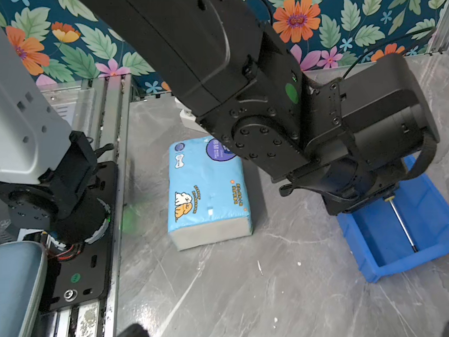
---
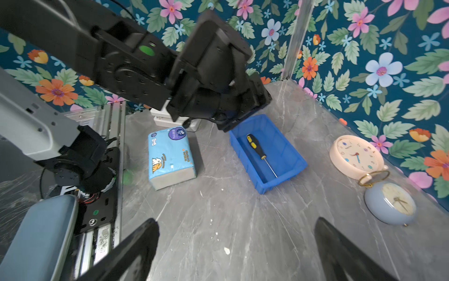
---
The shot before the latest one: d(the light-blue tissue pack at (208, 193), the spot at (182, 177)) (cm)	4.3
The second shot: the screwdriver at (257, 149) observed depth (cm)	45.4
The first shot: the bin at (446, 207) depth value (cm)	30.8
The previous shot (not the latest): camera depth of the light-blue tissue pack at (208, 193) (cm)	38.3
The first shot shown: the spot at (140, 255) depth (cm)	41.4
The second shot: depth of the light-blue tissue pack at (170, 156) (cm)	37.5
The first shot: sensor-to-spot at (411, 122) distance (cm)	17.4
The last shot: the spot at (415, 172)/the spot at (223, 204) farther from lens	spot at (415, 172)
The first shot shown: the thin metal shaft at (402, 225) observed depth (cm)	36.9
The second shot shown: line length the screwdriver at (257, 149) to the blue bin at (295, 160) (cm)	10.7
